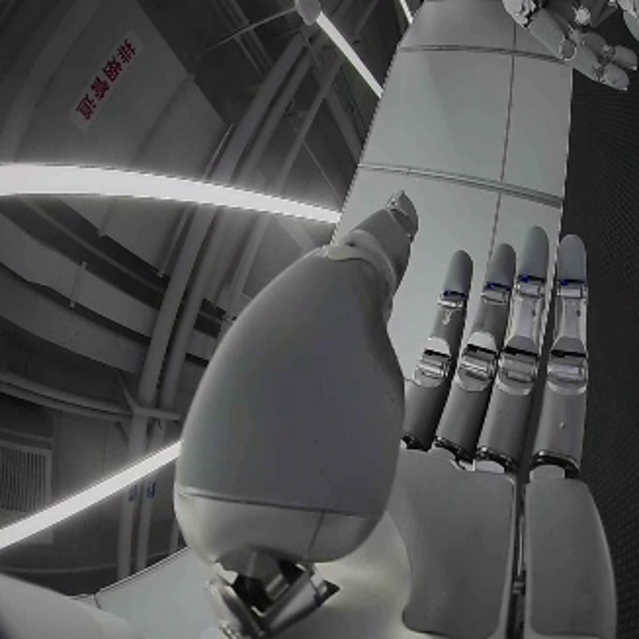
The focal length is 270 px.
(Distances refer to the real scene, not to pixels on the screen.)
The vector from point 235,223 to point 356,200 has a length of 1.54 m.
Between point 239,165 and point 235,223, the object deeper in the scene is point 235,223.
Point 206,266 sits 2.13 m from the camera.
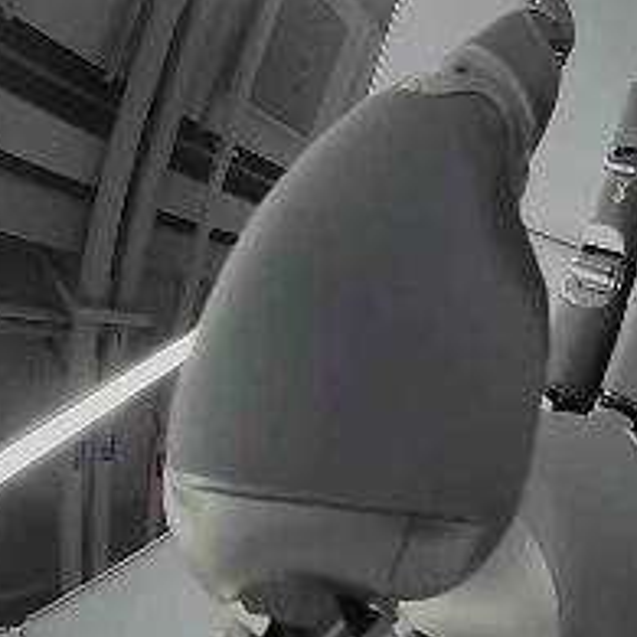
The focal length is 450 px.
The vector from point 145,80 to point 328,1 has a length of 1.40 m.
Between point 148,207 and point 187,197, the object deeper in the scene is point 187,197.
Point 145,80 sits 1.86 m from the camera.
